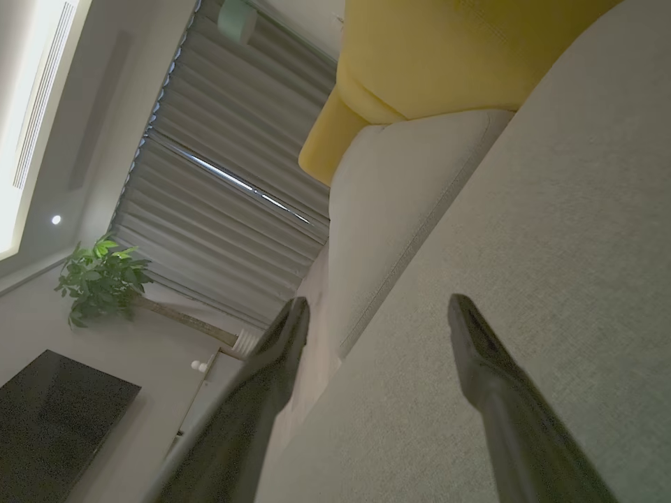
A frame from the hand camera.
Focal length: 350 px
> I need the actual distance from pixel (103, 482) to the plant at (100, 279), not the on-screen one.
roughly 1.64 m
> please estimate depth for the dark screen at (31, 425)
roughly 2.14 m
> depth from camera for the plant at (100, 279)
roughly 3.12 m
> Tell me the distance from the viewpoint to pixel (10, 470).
roughly 1.88 m
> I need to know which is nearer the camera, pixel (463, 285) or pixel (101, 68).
pixel (463, 285)
